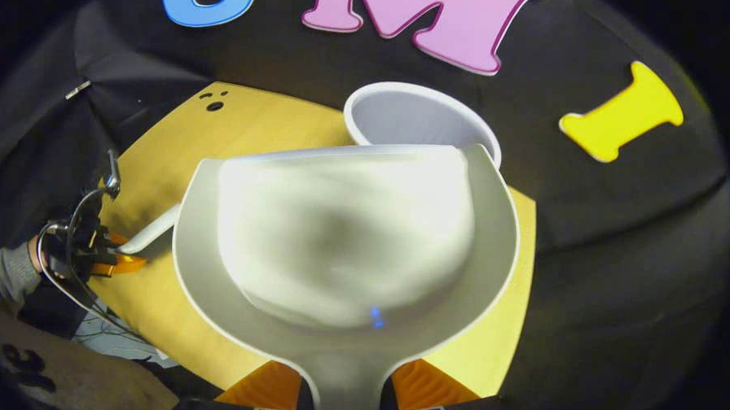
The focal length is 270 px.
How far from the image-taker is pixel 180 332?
31.4 cm

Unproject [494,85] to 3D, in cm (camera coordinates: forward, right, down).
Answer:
(38.3, 23.5, -25.0)

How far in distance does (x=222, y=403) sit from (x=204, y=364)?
15.32 inches

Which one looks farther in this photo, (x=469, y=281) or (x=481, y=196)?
(x=481, y=196)

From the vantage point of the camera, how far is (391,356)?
4.12 inches

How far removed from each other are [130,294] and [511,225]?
59.5 cm

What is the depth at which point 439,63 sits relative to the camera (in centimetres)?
39.0

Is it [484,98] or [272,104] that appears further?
[272,104]

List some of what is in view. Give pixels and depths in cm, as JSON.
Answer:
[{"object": "desktop", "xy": [246, 124], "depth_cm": 62.2}, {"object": "dustpan", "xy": [348, 234], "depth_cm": 16.5}, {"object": "broom", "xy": [152, 235], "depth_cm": 33.5}]

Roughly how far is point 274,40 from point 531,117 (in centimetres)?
55.4

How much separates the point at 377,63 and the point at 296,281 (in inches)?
18.89

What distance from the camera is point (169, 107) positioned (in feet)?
2.196

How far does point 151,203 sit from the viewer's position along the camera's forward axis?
438 millimetres

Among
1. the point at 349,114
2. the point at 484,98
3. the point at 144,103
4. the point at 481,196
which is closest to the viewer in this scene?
the point at 481,196

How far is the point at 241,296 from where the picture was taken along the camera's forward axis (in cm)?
13.9

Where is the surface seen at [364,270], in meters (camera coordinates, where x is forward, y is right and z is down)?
(0.157, 0.000, 0.046)

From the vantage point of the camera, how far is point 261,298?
0.143 m

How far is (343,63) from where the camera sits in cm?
47.4
